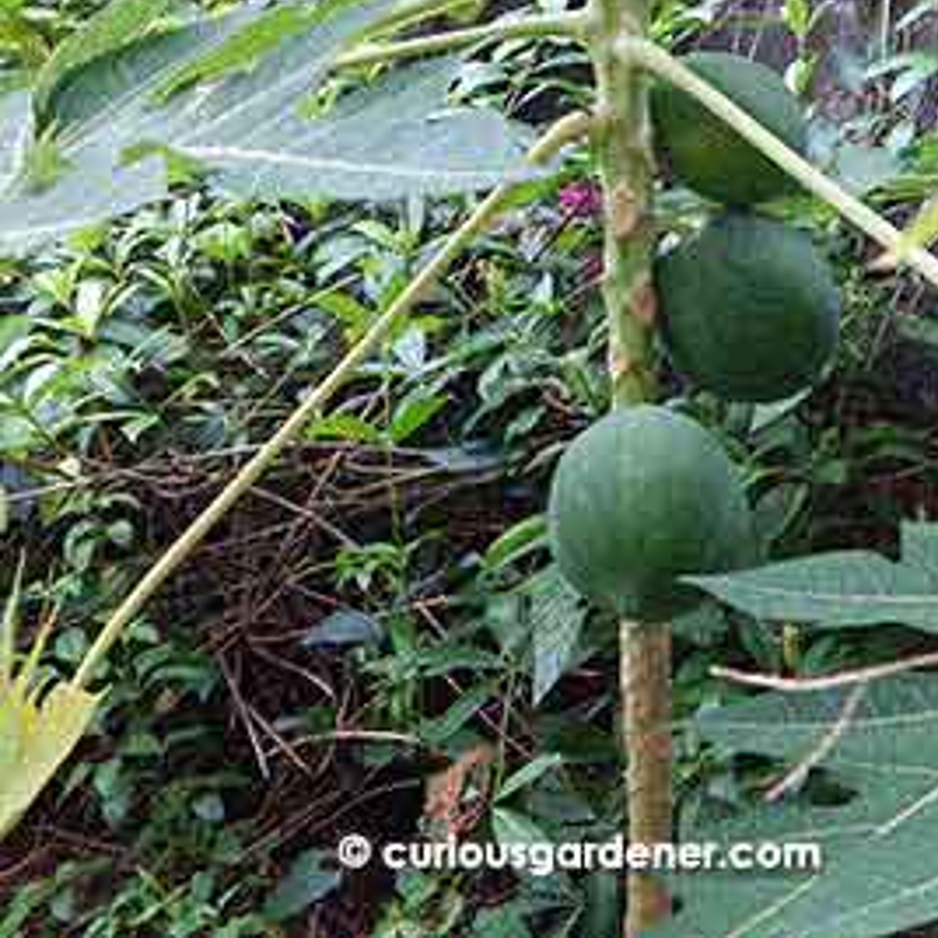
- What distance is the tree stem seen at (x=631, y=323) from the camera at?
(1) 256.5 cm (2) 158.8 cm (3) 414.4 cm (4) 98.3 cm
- 2
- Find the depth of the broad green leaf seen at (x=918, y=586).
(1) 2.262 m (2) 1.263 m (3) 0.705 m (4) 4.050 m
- 2
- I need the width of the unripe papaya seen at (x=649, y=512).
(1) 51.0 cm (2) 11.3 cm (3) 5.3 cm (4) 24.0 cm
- 2
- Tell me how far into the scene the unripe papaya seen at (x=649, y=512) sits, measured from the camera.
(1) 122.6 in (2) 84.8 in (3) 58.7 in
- 3
